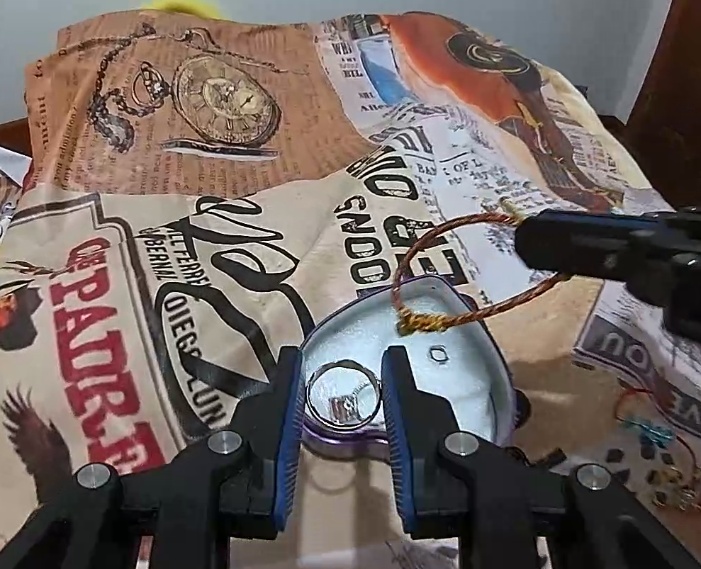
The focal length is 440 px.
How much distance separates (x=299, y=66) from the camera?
567mm

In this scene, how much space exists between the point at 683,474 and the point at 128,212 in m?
0.44

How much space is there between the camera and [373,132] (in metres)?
0.48

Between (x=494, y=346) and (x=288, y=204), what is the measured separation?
0.695 feet

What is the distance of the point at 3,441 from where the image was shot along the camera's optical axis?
15.5 centimetres

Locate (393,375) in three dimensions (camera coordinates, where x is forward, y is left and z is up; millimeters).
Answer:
(107, -11, -23)

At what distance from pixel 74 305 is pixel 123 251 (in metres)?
0.05

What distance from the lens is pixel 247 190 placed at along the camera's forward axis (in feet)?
1.32

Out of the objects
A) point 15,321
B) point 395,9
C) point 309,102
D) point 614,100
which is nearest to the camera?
point 15,321

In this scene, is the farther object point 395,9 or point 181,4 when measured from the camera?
point 395,9

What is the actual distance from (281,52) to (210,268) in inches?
18.35

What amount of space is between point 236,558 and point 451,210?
26.1cm

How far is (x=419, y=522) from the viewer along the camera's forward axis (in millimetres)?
69

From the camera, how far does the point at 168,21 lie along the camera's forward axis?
0.46 m

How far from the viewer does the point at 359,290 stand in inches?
9.72

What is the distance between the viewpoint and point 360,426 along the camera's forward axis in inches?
6.87

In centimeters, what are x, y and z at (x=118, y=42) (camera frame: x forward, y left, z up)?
(37.8, 26.0, 26.4)

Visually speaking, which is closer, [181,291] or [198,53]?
[181,291]

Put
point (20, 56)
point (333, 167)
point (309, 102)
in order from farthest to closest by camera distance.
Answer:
point (20, 56) → point (309, 102) → point (333, 167)

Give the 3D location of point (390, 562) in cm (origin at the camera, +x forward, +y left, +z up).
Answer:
(15.9, -1.7, -12.0)

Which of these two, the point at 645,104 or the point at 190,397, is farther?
the point at 645,104

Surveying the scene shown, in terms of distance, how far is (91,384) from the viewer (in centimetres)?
17.6

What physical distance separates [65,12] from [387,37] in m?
0.98
